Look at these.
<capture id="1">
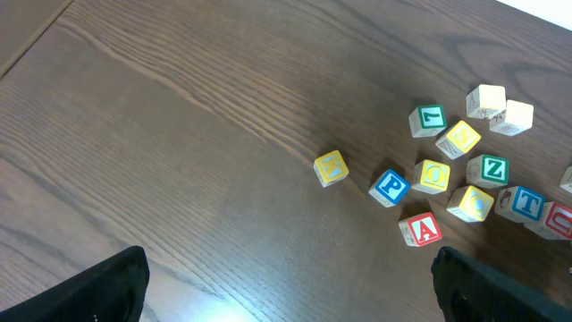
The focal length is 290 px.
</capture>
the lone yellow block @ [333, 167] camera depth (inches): 13
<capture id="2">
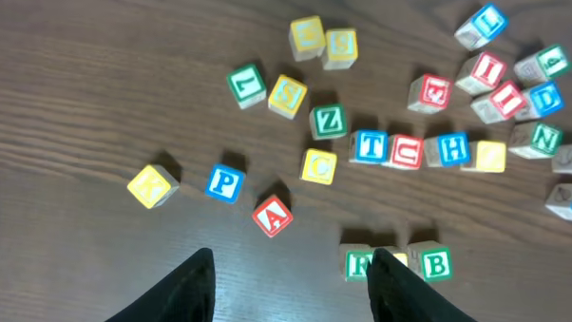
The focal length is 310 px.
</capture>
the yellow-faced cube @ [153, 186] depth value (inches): 11
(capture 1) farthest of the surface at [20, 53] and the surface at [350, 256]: surface at [20, 53]
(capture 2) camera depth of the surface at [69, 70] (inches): 13
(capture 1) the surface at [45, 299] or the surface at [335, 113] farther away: surface at [335, 113]
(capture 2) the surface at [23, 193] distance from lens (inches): 12
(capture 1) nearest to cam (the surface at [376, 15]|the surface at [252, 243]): surface at [252, 243]
